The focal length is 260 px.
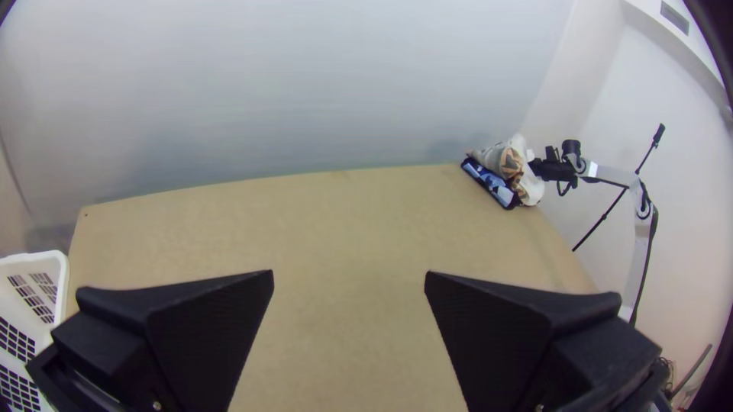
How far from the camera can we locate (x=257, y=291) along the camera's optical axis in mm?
92

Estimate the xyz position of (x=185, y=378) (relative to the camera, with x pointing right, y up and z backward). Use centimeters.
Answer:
(-4.1, -4.2, -4.7)

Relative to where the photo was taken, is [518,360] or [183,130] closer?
[518,360]

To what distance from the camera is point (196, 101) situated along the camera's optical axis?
1.483 feet

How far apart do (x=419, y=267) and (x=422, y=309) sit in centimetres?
8.1

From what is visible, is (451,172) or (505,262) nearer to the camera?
(505,262)

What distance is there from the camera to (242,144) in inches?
22.58

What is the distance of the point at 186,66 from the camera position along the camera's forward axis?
1.281 feet

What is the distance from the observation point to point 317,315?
13.51 inches

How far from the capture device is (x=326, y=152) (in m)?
0.694

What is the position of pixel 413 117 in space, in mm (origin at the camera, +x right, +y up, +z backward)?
(190, 273, -715)

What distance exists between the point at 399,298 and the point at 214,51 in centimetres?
56.3

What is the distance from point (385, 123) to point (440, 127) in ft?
0.704

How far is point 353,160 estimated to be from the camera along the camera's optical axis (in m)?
0.750

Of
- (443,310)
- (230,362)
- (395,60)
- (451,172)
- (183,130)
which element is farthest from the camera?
(451,172)

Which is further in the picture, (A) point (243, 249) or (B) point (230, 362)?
(A) point (243, 249)

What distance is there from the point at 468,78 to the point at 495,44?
15.9cm

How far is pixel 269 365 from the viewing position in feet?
0.911

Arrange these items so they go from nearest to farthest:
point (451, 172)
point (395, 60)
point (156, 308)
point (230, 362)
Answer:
point (156, 308), point (230, 362), point (395, 60), point (451, 172)

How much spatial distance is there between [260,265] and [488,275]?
16.58 inches

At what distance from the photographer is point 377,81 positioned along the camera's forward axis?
0.591 metres

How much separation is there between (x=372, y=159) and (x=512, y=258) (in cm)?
48.0

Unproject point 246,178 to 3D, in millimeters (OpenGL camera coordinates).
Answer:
(-262, 85, -642)
